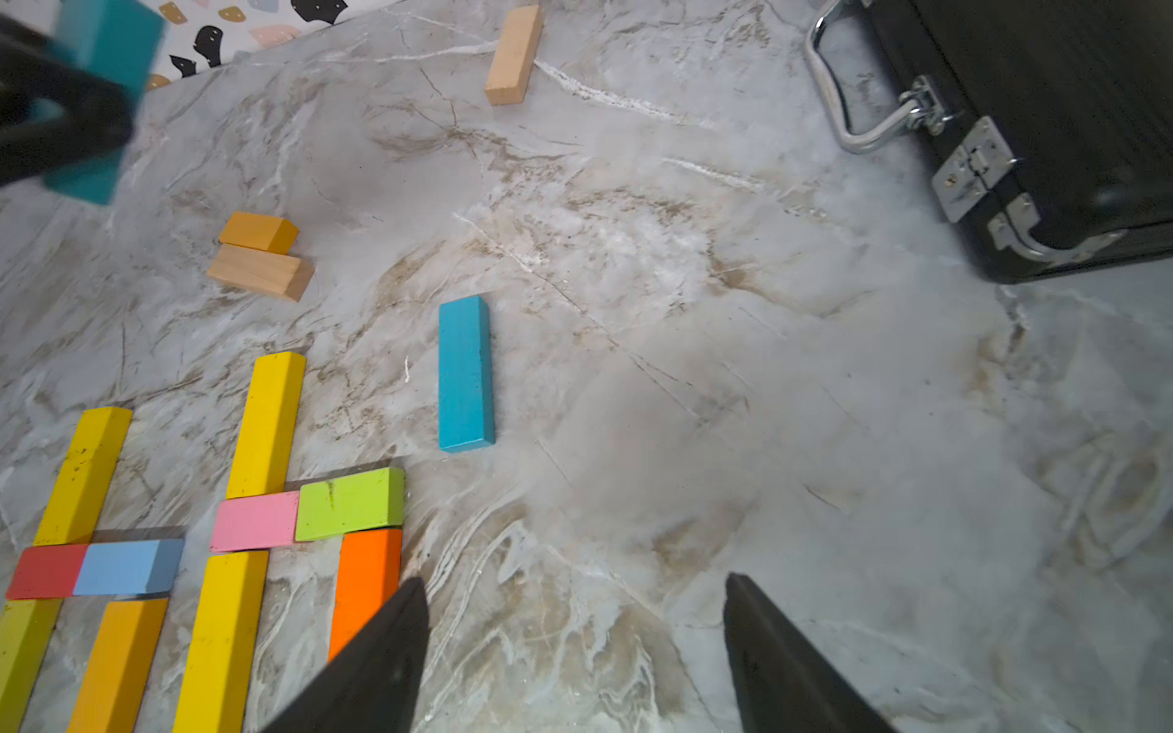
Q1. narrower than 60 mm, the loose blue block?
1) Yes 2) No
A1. 1

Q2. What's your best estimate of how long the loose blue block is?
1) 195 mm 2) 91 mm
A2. 2

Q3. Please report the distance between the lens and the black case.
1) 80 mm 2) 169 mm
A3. 2

